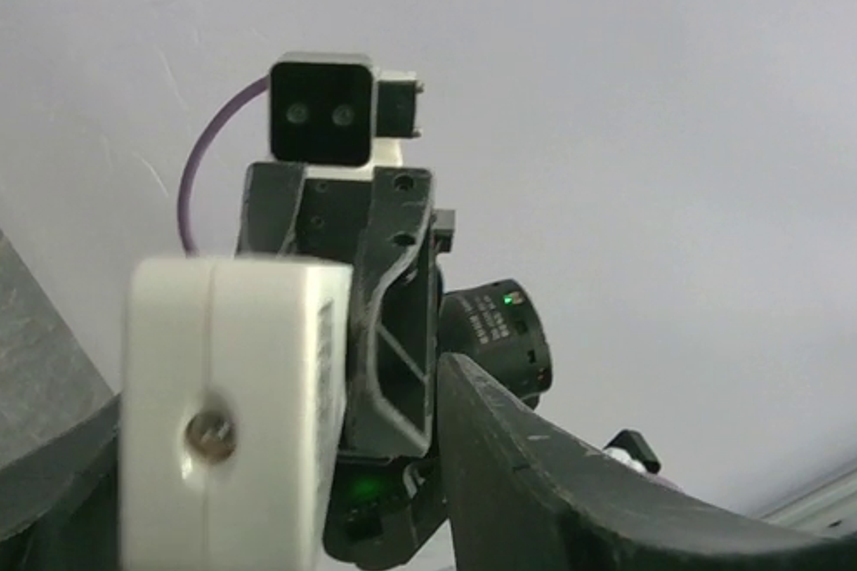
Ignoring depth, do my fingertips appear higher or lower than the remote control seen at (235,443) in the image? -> The fingertips are higher in the image.
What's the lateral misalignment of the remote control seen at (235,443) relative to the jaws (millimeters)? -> 8 mm left, roughly.
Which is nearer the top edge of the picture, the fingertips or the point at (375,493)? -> The fingertips are closer to the top edge than the point at (375,493).
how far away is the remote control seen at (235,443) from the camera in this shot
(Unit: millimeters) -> I'd say 79 mm.
